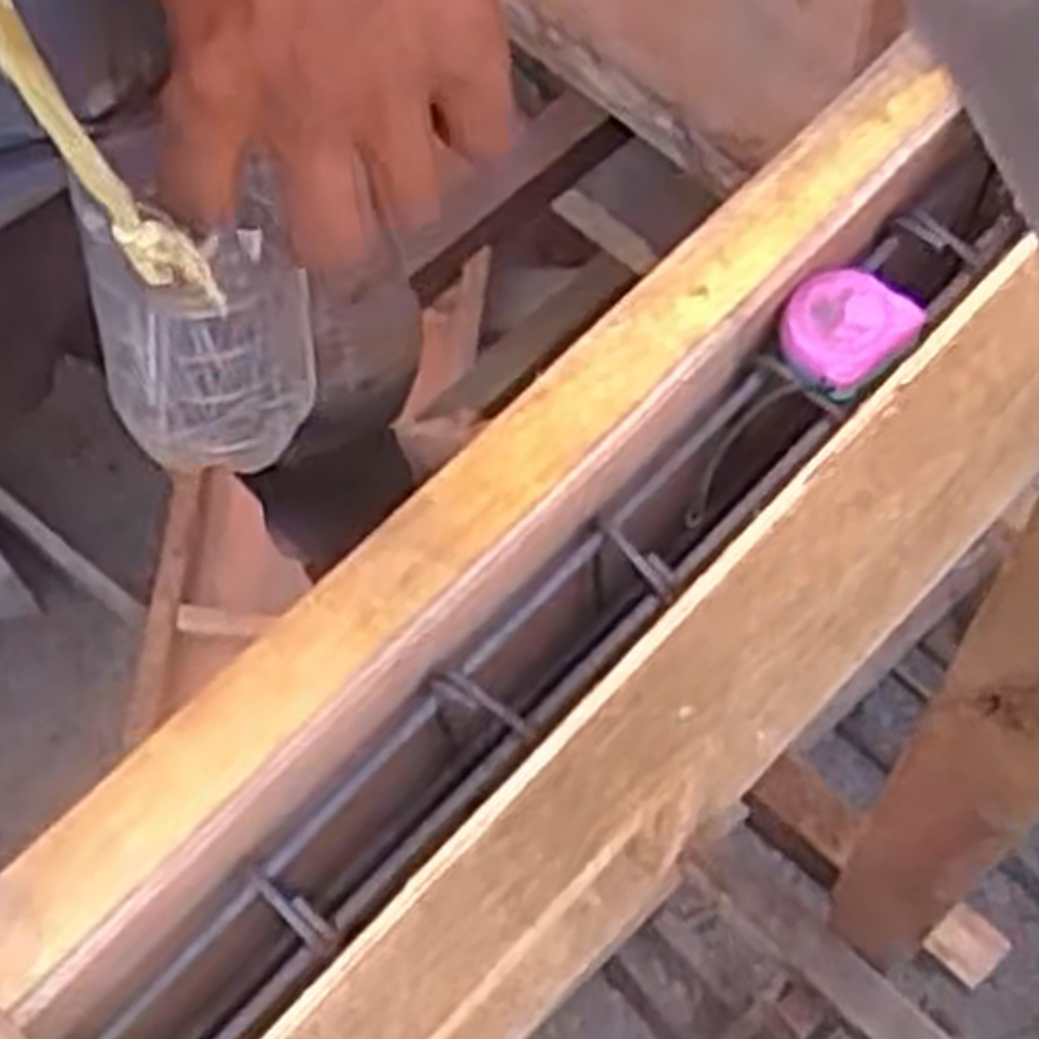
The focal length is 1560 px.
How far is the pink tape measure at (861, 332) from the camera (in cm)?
102.4
